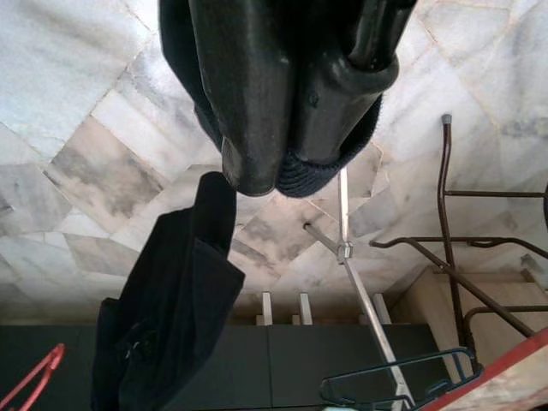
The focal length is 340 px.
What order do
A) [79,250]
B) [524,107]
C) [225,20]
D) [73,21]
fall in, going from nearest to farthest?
[225,20] < [73,21] < [524,107] < [79,250]

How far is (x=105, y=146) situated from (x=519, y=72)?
119.9 cm

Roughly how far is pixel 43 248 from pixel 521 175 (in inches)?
71.90

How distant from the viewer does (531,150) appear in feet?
3.82

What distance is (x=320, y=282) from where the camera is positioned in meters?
1.64

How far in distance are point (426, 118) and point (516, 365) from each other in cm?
71.8

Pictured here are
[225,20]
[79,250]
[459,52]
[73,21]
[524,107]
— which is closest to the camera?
[225,20]

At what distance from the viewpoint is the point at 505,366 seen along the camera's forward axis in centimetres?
55.2

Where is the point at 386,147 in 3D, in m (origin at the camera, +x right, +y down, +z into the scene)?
(0.359, -0.201, 1.086)

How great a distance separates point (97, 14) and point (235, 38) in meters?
0.89

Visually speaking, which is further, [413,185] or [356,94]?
[413,185]

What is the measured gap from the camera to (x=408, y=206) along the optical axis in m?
1.30

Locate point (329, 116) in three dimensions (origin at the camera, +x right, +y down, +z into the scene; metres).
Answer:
(0.011, -0.019, 0.069)

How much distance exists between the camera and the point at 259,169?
8.1cm

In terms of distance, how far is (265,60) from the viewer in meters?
0.07

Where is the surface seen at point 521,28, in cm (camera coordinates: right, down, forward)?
(63.5, -46.8, 87.3)

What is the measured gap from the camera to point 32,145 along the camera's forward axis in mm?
979

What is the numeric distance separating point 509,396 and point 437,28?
32.98 inches

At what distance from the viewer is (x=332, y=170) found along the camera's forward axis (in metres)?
0.08

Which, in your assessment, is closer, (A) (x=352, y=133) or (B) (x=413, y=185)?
(A) (x=352, y=133)

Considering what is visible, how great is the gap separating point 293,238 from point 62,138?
85.4cm

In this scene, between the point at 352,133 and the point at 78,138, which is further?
the point at 78,138

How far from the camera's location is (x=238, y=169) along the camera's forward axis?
8.5cm
